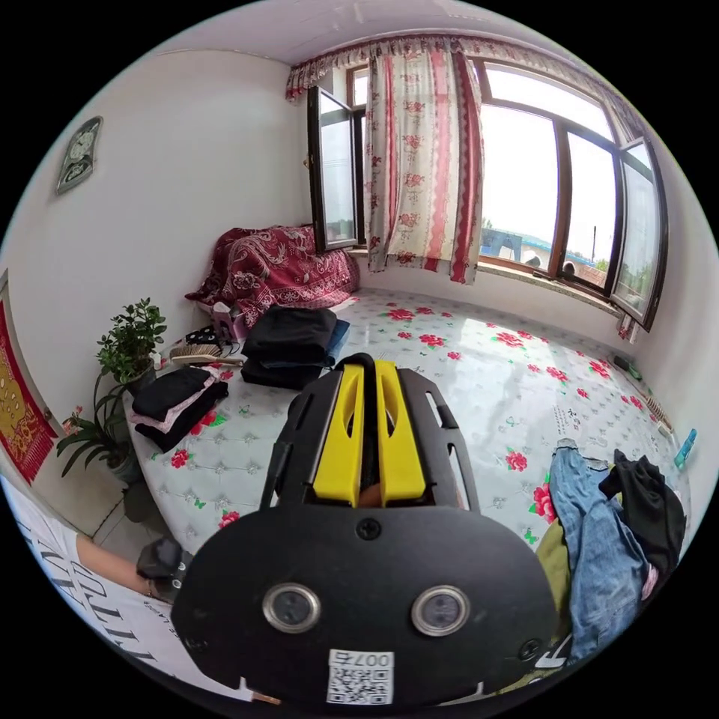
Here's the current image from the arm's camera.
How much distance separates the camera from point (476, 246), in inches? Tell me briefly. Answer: The range from the camera to point (476, 246) is 46.8 inches.
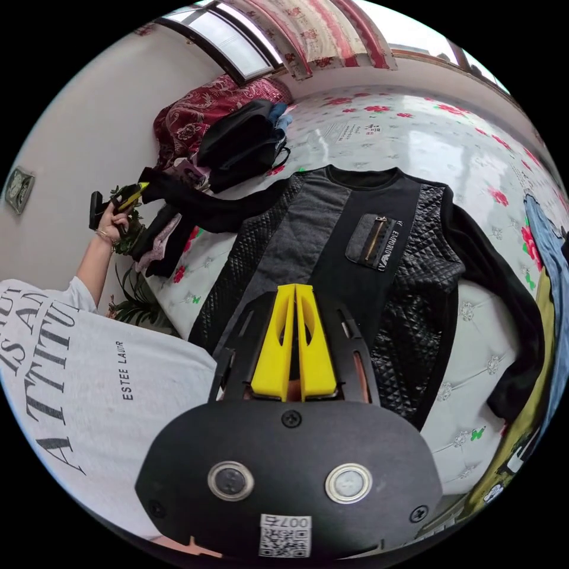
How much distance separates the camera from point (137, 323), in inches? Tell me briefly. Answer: The range from the camera to point (137, 323) is 41.2 inches.
